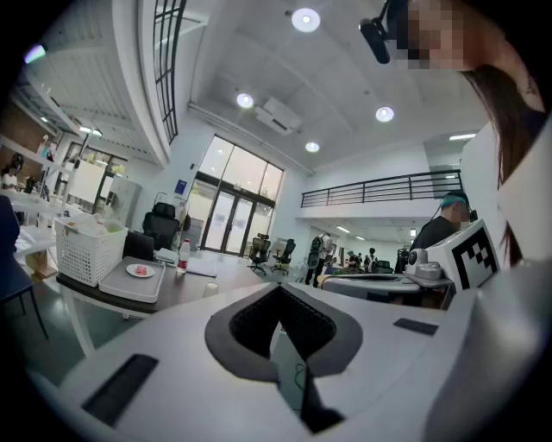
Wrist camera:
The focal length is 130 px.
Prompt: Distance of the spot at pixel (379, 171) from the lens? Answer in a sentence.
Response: The spot at pixel (379, 171) sits about 3.63 m away.

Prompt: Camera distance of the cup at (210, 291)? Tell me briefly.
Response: Maybe 0.50 m.

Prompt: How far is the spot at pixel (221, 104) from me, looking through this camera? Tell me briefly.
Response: Roughly 3.83 m.

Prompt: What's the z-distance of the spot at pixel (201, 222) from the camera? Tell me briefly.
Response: Roughly 4.05 m from the viewpoint.

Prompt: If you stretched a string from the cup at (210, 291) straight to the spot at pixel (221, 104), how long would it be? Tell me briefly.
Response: Just about 6.11 m.

